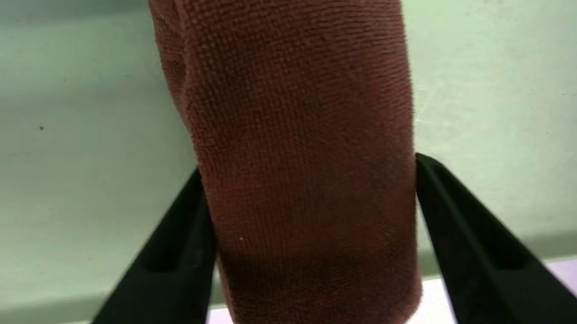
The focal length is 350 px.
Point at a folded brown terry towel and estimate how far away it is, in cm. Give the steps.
Pixel: (302, 169)
Edges: (201, 176), (413, 150)
Apparent span = √((413 − 201)² + (176 − 150)²) = 214 px
True span ≈ 6.1 cm
Depth = focal length × true span / apparent span = 350 × 6.1 / 214 = 10.0 cm
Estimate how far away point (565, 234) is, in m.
0.172
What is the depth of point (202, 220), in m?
0.096
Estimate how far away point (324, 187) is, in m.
0.095
